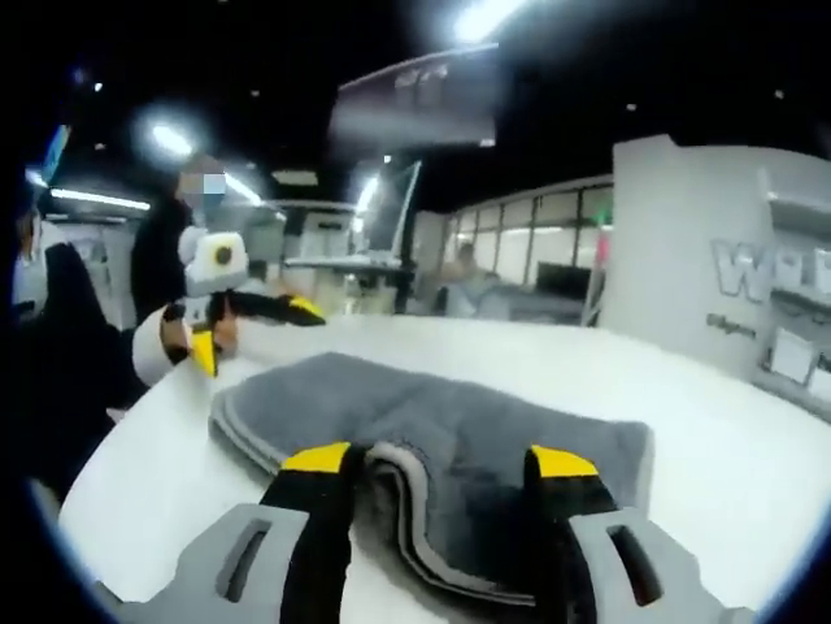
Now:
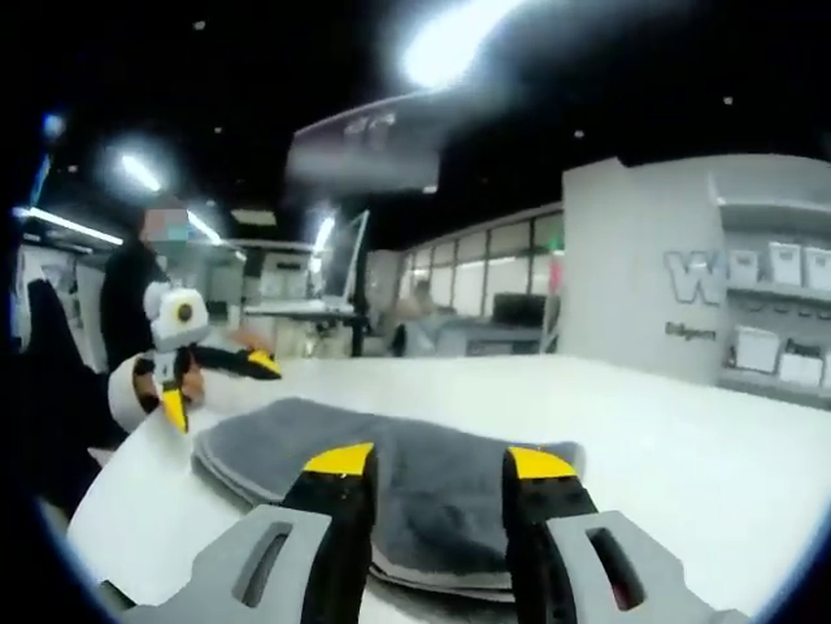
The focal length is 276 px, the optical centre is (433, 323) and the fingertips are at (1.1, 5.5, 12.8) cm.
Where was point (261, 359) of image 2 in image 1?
[304, 304]
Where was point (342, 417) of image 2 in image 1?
[383, 376]
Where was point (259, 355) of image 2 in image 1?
[301, 300]
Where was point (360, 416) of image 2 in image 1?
[402, 375]
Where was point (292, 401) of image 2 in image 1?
[331, 356]
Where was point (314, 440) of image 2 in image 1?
[352, 398]
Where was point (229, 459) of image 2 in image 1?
[251, 420]
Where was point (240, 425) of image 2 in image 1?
[269, 384]
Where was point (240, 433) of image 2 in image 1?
[268, 392]
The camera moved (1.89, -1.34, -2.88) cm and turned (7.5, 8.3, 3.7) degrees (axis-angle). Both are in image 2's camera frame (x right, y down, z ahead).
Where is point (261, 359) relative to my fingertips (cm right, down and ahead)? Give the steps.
In image 1: (304, 304)
Lens distortion: too large to triangulate
Estimated depth: about 27.4 cm
Right of the camera: about -20.1 cm
Down from the camera: about 4.2 cm
From the fingertips = (right, down, depth) - fingertips = (-20.1, 4.2, 27.4) - (1.1, 5.5, 12.8) = (-21.2, -1.3, 14.6) cm
Between the fingers? no
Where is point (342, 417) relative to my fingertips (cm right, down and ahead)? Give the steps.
In image 1: (383, 376)
Lens distortion: small
Corrected for the turn = (383, 376) rotated by (-7.5, -8.3, -3.7) degrees = (343, 422)
Parallax in y = 422 - 417 = 5 px, too small to triangulate
Estimated depth: about 28.1 cm
Right of the camera: about -10.2 cm
Down from the camera: about 10.5 cm
From the fingertips = (right, down, depth) - fingertips = (-10.2, 10.5, 28.1) - (1.1, 5.5, 12.8) = (-11.3, 5.0, 15.3) cm
Between the fingers? no
